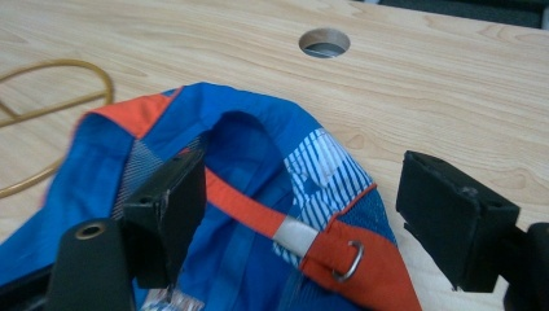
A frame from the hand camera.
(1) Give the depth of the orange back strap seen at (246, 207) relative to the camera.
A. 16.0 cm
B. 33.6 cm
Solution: A
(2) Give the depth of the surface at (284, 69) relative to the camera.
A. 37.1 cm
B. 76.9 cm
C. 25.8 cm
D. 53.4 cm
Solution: C
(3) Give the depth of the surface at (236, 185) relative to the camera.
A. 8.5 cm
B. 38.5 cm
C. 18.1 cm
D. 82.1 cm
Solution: C
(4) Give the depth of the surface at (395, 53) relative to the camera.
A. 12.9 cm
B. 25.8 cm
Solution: B
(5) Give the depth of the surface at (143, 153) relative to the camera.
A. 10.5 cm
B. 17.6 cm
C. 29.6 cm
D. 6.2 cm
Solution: B
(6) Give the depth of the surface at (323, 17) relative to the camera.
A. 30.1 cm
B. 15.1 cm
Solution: A
